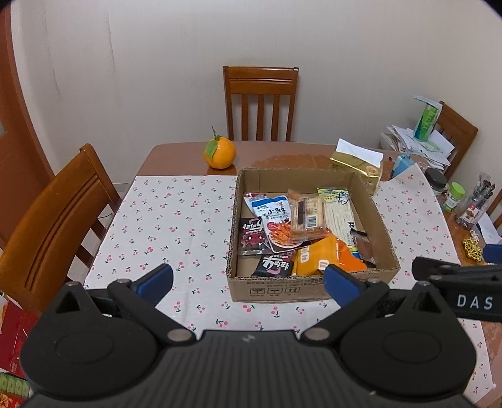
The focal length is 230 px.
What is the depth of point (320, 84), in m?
1.131
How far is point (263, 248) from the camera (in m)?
0.368
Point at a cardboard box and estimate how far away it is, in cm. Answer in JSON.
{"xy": [274, 182], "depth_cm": 48.7}
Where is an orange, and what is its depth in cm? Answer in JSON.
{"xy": [220, 150], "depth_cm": 54.7}
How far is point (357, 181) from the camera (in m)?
0.456
